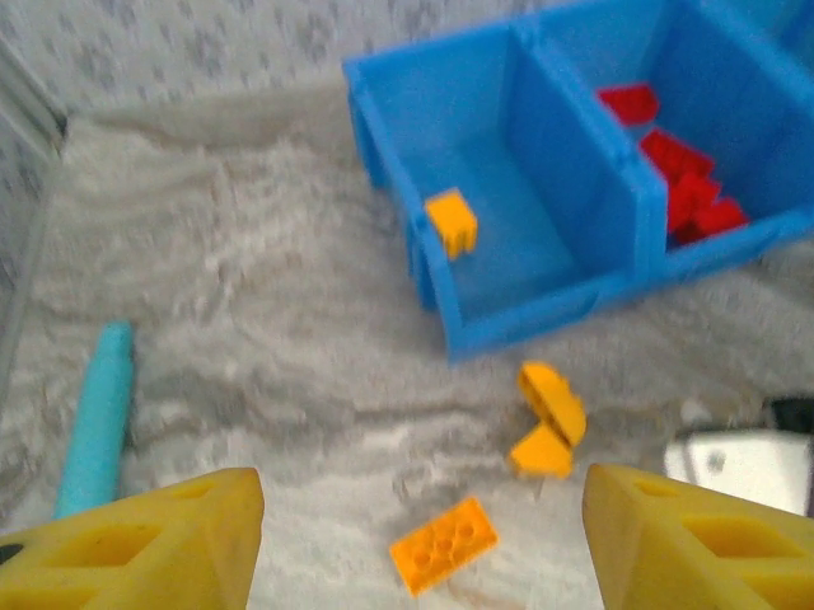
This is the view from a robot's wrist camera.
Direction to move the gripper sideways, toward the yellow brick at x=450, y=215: right.
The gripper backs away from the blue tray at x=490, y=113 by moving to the left.
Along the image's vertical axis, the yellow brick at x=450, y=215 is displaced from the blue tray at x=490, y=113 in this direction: down.
